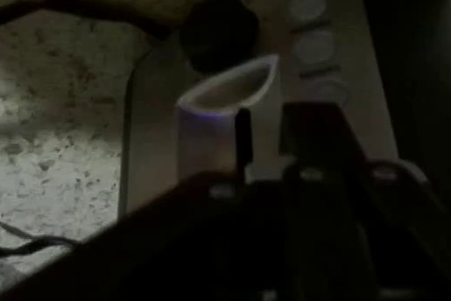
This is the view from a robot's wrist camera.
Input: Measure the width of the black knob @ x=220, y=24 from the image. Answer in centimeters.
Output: About 2.8 centimeters, judging by the image.
